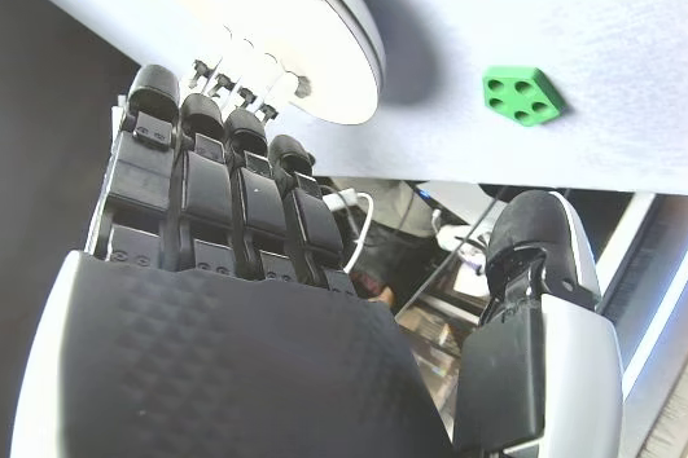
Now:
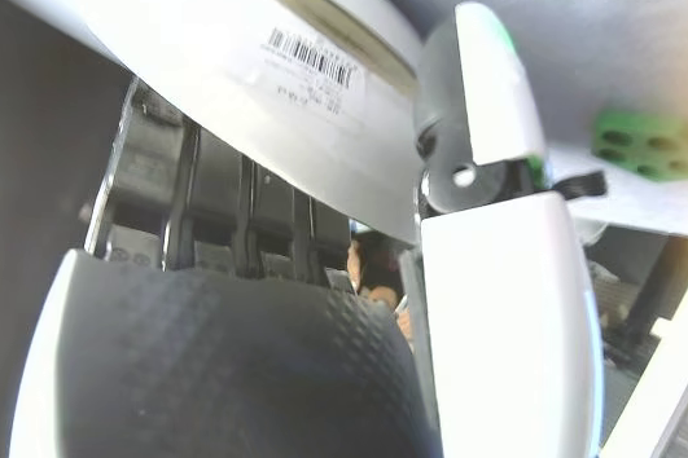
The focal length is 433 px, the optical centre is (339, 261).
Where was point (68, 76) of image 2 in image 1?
[64, 59]
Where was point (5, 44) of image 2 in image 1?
[11, 21]
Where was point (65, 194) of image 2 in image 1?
[47, 168]
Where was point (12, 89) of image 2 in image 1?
[11, 63]
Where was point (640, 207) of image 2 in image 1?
[530, 161]
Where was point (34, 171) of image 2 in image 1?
[20, 141]
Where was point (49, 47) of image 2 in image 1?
[51, 29]
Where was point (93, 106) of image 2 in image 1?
[85, 89]
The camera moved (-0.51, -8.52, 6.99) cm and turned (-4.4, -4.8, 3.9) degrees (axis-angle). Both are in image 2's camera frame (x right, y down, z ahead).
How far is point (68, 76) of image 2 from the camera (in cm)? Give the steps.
In image 1: (64, 59)
Lens distortion: too large to triangulate
Depth by eye ~ 70.8 cm
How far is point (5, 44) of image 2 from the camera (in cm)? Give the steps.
In image 1: (11, 21)
Lens distortion: too large to triangulate
Depth by eye ~ 63.7 cm
